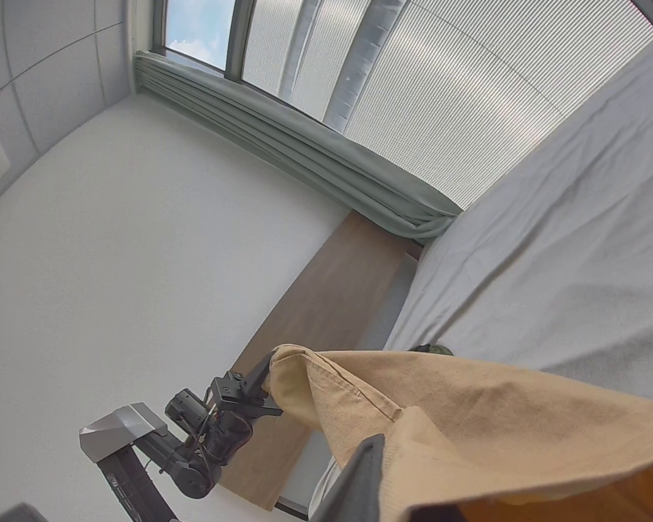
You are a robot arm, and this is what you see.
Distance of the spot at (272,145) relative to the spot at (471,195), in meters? 1.132 meters.
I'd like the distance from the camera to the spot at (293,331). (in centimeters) 109.5 centimeters.
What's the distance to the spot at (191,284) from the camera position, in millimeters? 1153 millimeters.
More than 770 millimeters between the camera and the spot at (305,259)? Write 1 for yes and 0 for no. 1
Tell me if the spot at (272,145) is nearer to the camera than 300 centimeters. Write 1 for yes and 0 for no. 1
